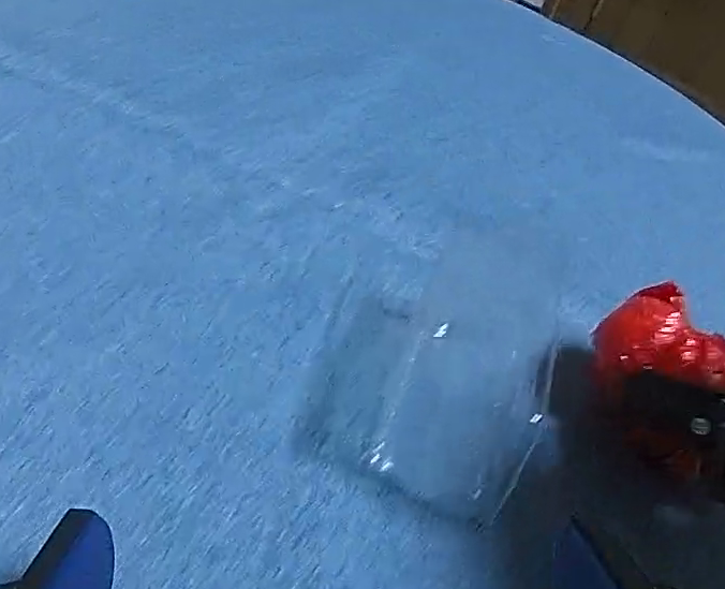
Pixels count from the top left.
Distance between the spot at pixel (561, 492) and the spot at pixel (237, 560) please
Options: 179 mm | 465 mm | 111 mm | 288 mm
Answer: 111 mm
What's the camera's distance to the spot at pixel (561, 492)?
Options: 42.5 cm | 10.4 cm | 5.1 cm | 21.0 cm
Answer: 21.0 cm
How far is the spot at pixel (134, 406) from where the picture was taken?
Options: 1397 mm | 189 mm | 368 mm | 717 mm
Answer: 189 mm
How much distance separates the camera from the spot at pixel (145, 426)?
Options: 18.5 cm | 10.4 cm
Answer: 18.5 cm
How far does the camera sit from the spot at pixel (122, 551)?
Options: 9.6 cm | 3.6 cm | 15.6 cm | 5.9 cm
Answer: 15.6 cm
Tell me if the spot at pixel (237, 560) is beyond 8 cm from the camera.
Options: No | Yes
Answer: Yes
